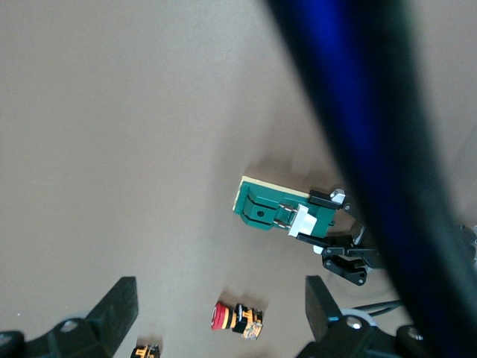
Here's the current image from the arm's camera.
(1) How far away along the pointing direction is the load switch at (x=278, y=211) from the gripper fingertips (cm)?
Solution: 17.9 centimeters.
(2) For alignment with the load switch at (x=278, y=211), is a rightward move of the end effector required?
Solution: Yes.
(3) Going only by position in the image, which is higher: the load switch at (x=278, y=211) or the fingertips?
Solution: The load switch at (x=278, y=211).
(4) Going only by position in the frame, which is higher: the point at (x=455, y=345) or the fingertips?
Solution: The fingertips.
